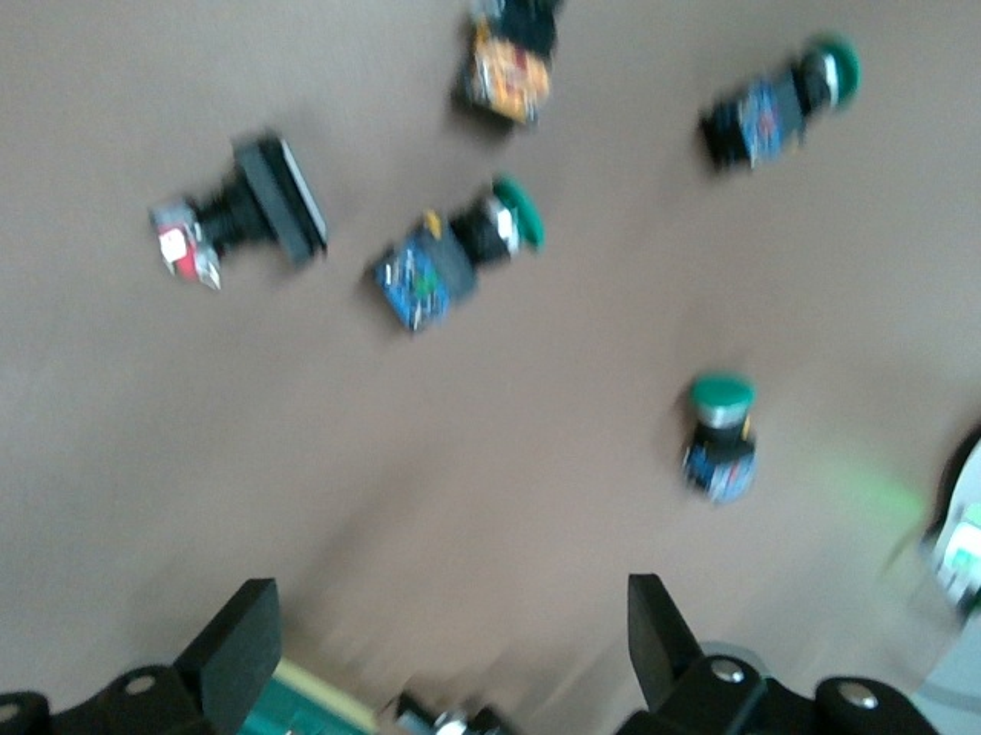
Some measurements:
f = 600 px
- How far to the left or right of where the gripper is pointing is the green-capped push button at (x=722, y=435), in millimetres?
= right: 156
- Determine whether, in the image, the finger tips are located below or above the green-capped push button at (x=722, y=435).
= below
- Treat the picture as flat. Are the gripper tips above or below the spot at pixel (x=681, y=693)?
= above
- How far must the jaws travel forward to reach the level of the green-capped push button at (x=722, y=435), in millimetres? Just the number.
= 205
